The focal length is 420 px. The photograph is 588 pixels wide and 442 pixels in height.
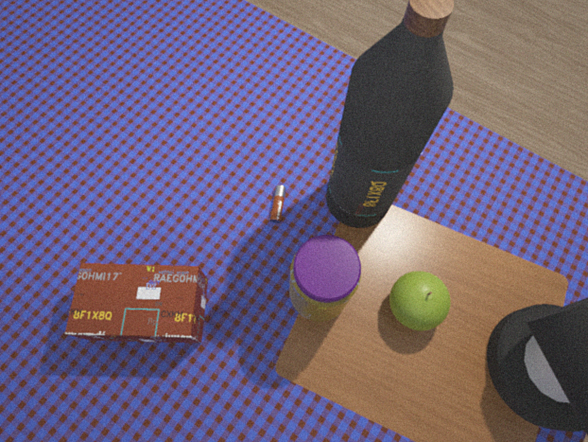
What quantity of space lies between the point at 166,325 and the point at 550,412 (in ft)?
1.37

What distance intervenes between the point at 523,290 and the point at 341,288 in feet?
0.91

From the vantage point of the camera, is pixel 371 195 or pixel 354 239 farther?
pixel 354 239

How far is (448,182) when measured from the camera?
58.0 centimetres

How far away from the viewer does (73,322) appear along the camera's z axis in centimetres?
44.0

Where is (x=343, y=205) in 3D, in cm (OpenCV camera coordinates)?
(6.1, -1.8, 50.8)

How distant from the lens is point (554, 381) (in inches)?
16.32

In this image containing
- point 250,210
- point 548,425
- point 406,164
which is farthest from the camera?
point 250,210

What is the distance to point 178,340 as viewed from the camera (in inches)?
18.35

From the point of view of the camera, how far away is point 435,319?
45.6cm

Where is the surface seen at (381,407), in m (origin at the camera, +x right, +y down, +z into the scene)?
(0.099, 0.211, 0.470)

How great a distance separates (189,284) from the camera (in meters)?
0.46

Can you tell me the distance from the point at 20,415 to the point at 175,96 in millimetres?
453

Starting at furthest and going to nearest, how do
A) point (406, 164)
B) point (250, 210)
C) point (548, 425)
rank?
point (250, 210) → point (548, 425) → point (406, 164)

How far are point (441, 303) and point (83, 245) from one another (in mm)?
444

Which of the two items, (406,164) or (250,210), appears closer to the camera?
(406,164)

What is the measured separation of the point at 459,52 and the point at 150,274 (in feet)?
5.51

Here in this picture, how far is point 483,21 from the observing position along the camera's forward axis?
1771 mm

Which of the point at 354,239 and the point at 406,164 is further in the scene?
the point at 354,239

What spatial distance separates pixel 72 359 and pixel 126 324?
0.11 metres

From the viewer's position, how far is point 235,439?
45.6 cm

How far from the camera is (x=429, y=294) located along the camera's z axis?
0.45m

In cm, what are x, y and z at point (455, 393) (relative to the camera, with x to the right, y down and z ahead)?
(18.6, 19.8, 47.7)
